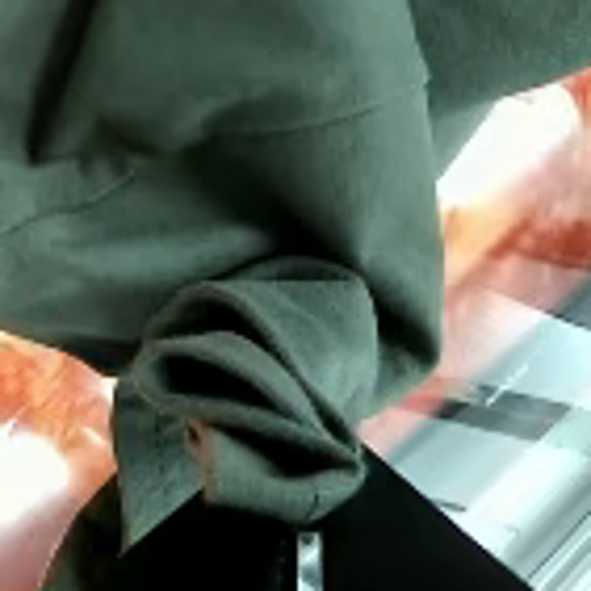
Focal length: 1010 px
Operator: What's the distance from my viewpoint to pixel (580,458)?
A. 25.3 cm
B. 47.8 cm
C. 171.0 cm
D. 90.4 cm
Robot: B. 47.8 cm
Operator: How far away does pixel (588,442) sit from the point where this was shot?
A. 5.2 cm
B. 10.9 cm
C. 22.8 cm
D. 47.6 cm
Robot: D. 47.6 cm
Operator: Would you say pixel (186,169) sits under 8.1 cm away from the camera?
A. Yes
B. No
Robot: B. No
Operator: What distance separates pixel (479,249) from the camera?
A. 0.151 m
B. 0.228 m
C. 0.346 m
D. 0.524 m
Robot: C. 0.346 m
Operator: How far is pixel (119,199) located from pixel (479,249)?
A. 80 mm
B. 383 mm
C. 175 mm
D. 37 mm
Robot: C. 175 mm
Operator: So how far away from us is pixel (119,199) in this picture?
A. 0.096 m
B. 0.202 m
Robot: B. 0.202 m
